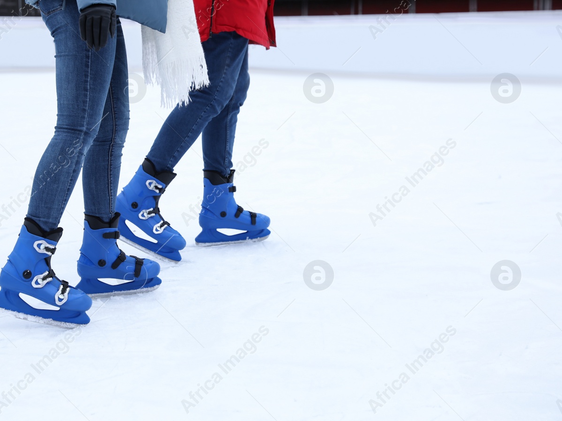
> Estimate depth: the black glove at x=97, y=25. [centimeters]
261.2 cm
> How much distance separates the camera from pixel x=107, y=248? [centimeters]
309.8 cm
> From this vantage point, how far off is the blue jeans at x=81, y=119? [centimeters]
279.2 cm
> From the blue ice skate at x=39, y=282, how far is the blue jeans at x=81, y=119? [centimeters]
49.4 cm
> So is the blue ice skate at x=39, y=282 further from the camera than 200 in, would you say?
No
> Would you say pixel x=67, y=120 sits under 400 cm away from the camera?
Yes
